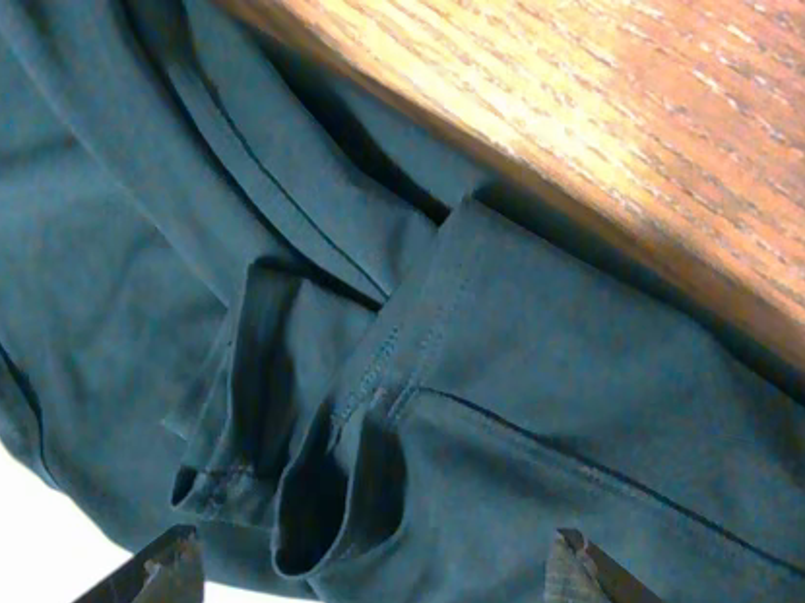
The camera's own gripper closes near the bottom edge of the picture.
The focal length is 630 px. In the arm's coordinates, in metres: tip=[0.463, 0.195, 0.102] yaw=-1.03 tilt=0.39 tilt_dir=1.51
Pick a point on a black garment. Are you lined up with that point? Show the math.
Black garment: pixel (212, 311)
Where the gripper would land: (485, 401)
Offset right in the image ≈ -0.099 m
Offset up in the image ≈ 0.019 m
Image right, in the arm's axes = (cos(yaw), sin(yaw)) = (cos(-1.03), sin(-1.03)) = (0.515, -0.857)
Image up, in the arm's axes = (-sin(yaw), cos(yaw)) = (0.857, 0.515)
Move = offset right * image right + offset up * image up = -0.099 * (0.515, -0.857) + 0.019 * (0.857, 0.515) = (-0.035, 0.095) m
Goal = tip + move = (0.463, 0.195) + (-0.035, 0.095) = (0.428, 0.290) m
Length of the move = sqrt((-0.035)^2 + 0.095^2) = 0.101 m
Lined up (within 0.02 m)? 0.101 >= 0.02, so no
